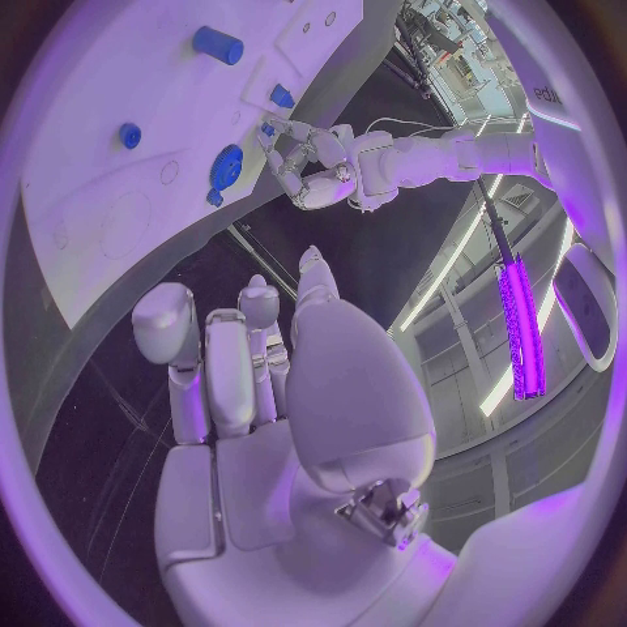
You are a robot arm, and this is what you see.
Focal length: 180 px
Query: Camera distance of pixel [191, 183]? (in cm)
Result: Approximately 17.5 cm.
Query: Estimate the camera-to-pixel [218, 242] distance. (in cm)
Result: Approximately 78.2 cm.
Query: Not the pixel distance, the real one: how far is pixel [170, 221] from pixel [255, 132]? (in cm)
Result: Approximately 17.3 cm.
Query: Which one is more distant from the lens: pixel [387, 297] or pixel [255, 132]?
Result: Pixel [387, 297].
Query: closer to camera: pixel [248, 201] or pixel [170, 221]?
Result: Pixel [170, 221].
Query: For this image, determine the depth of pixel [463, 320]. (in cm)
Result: Approximately 193.2 cm.
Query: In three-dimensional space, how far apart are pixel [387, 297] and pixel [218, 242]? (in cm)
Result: Approximately 120.5 cm.
